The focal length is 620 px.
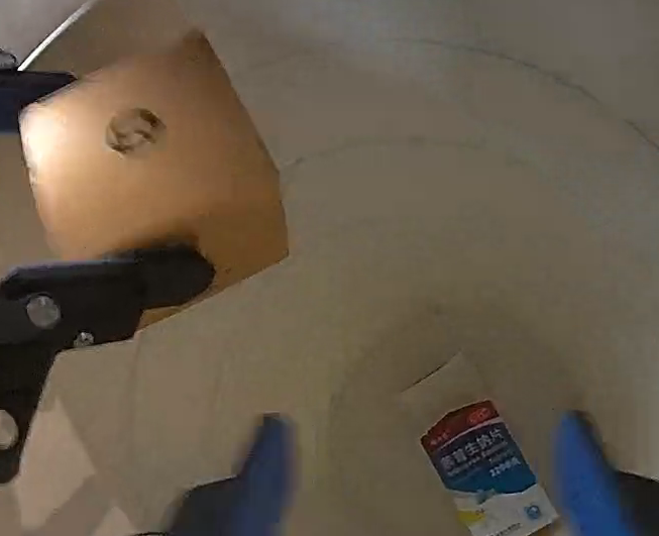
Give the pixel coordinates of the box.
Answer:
(145, 169)

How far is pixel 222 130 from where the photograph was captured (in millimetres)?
132

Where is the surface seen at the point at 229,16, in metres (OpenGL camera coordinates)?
(-0.034, 0.078, -0.184)

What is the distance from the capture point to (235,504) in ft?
0.297

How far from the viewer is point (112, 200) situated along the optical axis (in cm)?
12.4

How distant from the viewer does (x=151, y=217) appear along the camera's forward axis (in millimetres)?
124

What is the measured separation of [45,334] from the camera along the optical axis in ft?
0.337

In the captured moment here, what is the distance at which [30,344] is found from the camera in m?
0.098

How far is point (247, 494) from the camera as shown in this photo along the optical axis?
0.093 m

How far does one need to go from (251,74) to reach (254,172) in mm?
78

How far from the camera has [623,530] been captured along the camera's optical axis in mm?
73

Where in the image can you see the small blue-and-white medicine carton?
(488,481)

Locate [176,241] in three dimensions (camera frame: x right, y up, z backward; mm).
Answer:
(-32, 6, -128)
